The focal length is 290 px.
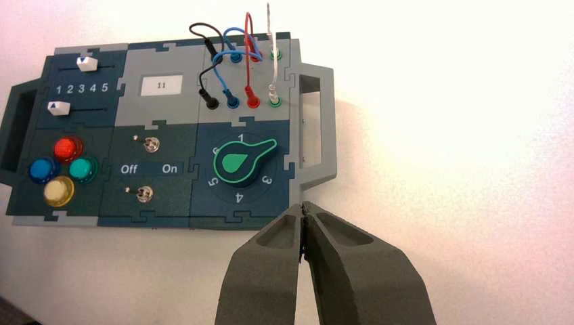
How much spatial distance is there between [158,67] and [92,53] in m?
0.09

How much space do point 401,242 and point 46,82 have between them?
47.5 cm

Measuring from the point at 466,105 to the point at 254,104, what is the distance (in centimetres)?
27.8

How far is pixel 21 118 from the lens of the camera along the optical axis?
1.151 feet

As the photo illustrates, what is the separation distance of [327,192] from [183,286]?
216mm

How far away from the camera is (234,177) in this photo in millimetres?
273

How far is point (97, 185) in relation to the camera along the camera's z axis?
0.31 meters

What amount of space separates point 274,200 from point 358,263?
0.21m

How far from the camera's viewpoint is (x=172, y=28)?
0.46m

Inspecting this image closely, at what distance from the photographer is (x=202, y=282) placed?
1.173ft

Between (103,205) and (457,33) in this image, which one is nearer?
(103,205)

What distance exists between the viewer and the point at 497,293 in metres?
0.32

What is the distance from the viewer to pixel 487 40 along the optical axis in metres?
0.39

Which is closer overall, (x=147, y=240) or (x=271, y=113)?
(x=271, y=113)

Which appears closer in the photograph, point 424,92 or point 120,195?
point 120,195

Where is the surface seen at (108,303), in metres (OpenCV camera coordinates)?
(-0.226, 0.183, 0.364)

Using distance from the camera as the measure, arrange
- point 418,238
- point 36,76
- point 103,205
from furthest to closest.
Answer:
point 36,76 > point 418,238 > point 103,205

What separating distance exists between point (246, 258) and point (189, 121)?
0.27 m

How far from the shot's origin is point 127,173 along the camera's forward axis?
0.31 m

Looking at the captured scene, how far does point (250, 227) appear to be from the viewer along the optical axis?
281 millimetres

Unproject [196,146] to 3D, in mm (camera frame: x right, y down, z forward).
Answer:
(-96, -15, 309)

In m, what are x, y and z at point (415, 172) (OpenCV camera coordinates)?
(0.163, 0.016, 0.361)

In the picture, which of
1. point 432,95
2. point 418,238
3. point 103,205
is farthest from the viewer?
point 432,95
